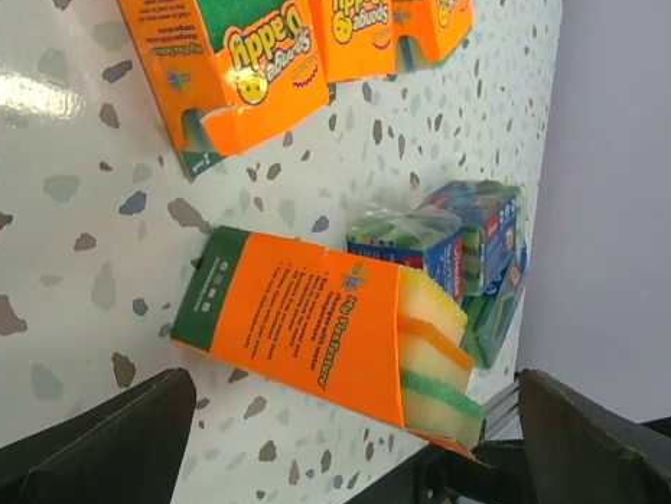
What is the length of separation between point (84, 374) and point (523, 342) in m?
0.766

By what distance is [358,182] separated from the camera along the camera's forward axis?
0.423m

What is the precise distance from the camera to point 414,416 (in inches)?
8.68

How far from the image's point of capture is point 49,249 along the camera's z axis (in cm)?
23.8

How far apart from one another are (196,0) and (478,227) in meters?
0.286

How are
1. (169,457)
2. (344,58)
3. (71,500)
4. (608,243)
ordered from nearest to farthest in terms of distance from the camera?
(71,500) < (169,457) < (344,58) < (608,243)

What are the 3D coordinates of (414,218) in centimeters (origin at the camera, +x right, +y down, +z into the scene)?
(5.9, -2.4, 41.7)

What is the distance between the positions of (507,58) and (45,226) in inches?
22.27

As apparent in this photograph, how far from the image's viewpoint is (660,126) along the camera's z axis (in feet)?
2.553

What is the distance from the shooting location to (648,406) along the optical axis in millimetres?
786

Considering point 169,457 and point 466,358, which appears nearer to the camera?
point 169,457

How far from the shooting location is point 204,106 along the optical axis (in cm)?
25.3

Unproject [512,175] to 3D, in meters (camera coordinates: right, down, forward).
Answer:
(0.233, -0.100, 0.726)

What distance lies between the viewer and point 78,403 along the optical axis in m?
0.256

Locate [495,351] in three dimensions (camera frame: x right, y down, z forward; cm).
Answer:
(16.2, 10.1, 55.5)

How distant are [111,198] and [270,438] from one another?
0.637 ft

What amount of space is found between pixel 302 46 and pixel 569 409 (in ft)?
0.737

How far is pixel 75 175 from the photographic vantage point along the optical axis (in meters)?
0.245

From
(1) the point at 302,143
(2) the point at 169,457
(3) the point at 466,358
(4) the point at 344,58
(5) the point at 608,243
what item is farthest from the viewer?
(5) the point at 608,243

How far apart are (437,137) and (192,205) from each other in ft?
0.971

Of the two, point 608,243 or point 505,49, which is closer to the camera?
point 505,49

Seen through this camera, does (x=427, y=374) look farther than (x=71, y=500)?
Yes

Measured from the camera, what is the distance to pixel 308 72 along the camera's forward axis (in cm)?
28.5
